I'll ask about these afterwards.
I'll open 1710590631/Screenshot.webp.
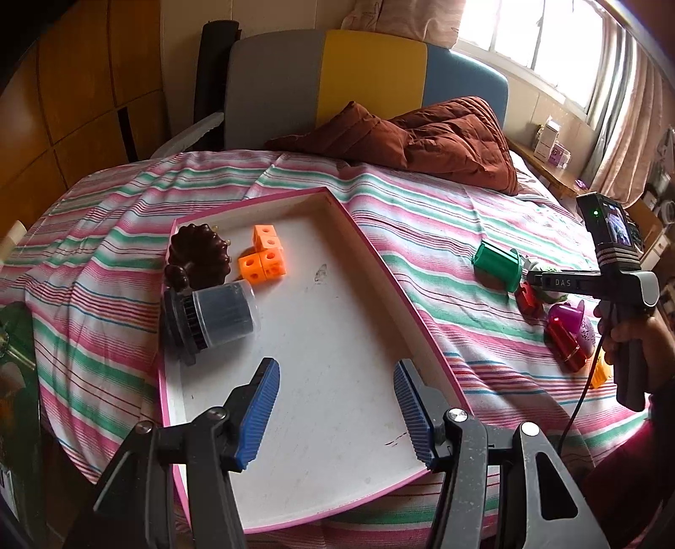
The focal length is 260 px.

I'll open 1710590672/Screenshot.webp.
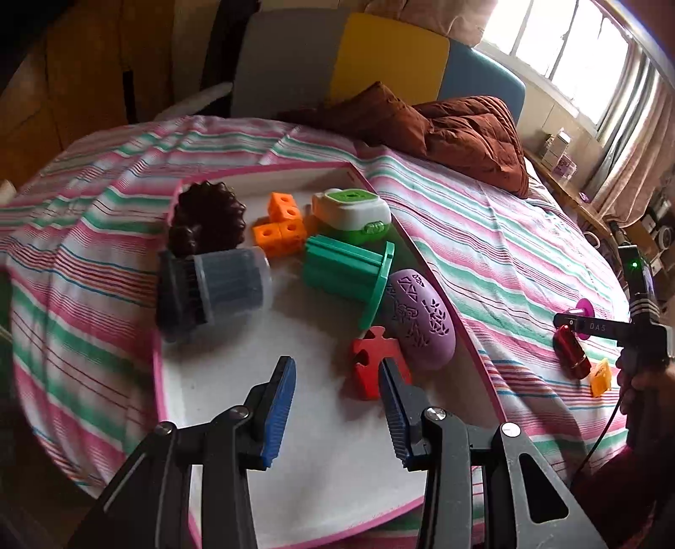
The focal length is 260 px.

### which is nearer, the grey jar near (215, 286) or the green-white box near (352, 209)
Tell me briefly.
The grey jar is nearer the lens.

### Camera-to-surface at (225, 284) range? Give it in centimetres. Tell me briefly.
The surface at (225, 284) sits about 13.6 cm away.

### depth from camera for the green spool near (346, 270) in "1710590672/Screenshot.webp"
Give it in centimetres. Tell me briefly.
It's 17.0 cm away.

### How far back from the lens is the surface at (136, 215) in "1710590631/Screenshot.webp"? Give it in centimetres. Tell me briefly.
It's roughly 30.3 cm from the lens.

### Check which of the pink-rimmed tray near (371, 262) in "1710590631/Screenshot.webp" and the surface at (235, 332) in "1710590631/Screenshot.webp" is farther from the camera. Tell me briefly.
That would be the pink-rimmed tray near (371, 262) in "1710590631/Screenshot.webp".

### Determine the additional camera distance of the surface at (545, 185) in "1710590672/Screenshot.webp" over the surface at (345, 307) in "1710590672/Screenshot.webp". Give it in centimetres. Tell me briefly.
About 57.6 cm further away.

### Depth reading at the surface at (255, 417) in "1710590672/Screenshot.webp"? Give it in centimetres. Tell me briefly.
Maybe 7.5 cm.

